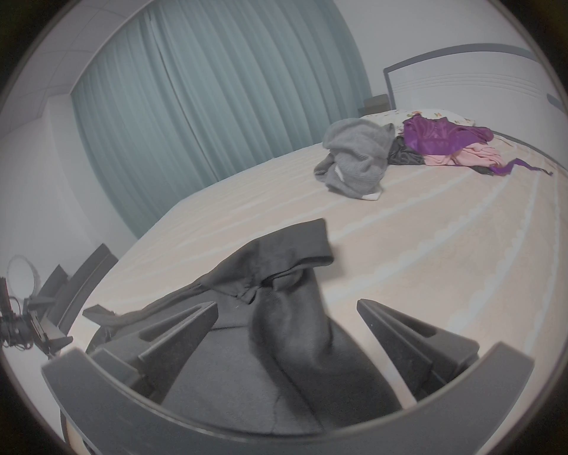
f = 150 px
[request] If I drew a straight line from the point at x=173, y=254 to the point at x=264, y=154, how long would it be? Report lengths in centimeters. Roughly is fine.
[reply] Somewhere around 124cm.
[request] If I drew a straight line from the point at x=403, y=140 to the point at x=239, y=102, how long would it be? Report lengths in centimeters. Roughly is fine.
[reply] Somewhere around 132cm.
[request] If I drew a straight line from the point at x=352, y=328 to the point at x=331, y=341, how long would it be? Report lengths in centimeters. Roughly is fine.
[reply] Somewhere around 2cm.
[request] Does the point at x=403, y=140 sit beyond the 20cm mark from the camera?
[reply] yes
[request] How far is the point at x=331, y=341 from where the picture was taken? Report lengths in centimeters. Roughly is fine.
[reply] It's 9cm away.
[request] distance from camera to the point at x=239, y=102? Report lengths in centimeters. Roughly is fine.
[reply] The camera is 105cm from the point at x=239, y=102.
